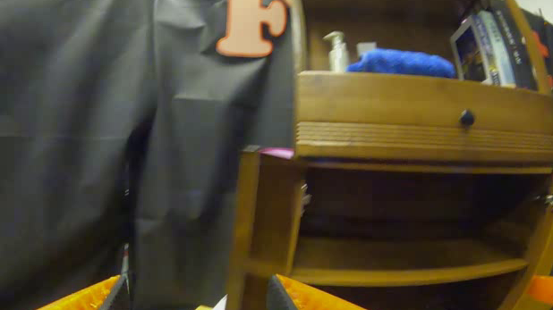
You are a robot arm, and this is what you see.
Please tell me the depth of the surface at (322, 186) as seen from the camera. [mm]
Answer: 753
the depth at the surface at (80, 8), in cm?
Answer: 46.2
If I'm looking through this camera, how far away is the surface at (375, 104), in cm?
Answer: 41.4
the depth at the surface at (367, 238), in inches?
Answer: 26.7
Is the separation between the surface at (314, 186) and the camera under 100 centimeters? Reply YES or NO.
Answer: YES.
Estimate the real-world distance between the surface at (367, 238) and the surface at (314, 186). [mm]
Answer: 211
